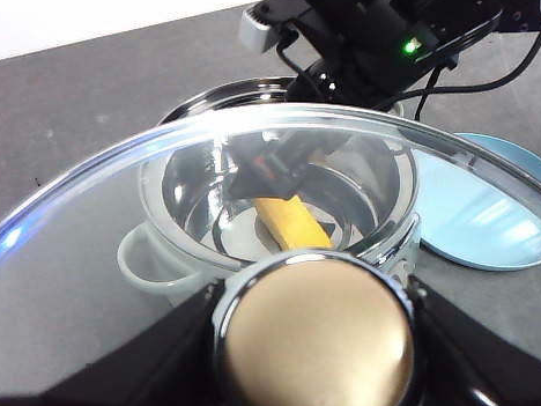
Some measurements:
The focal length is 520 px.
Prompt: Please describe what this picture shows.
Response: A transparent lid with a tan knob is in the foreground, in front of a shiny metal pot containing a yellow object, with a black robotic arm and a light blue plate nearby.

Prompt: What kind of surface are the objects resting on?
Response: The objects are resting on a flat, dark grey surface.

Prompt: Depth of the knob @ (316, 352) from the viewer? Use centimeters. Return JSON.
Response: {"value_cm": 9.8}

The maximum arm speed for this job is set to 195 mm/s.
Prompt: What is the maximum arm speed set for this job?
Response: 195 mm/s

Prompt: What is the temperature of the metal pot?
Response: The temperature of the pot cannot be determined from the photo.

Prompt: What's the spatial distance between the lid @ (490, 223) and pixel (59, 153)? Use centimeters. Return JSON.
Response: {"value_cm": 51.0}

